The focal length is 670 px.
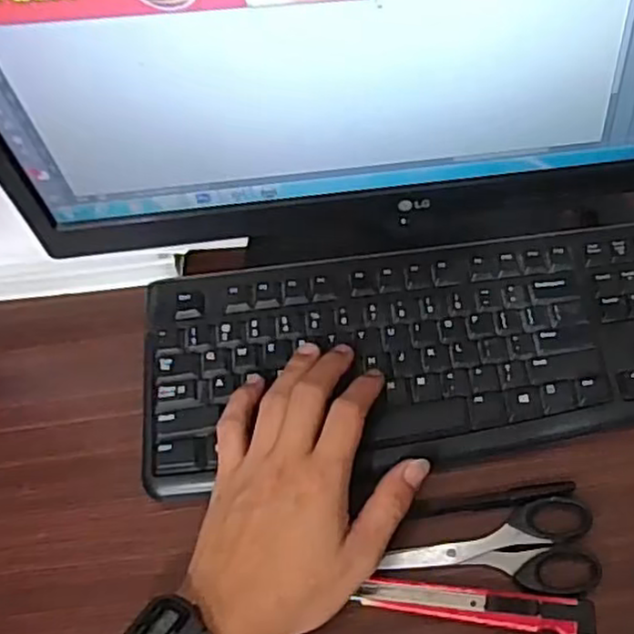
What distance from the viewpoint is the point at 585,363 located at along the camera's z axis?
0.413 meters

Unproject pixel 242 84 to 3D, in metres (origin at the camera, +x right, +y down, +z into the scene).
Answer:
(-0.033, -0.123, 0.391)

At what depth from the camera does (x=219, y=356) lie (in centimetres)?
45.7

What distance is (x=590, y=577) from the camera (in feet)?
1.165

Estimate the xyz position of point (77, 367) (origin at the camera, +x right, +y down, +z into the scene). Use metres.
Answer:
(-0.158, 0.039, 0.529)

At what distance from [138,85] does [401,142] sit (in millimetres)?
140

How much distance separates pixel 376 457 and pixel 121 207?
20.8 centimetres

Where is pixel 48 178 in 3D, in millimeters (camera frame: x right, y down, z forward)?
(-135, -73, 415)

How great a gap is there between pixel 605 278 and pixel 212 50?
27.9 centimetres

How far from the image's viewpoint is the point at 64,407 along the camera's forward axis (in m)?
0.505

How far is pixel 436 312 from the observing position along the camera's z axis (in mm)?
447

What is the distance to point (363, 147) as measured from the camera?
41.3cm

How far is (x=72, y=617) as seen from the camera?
0.403m

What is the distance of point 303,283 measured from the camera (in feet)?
1.554

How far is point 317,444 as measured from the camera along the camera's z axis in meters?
0.375

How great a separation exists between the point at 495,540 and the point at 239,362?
0.645 feet

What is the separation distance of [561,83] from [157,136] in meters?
0.225
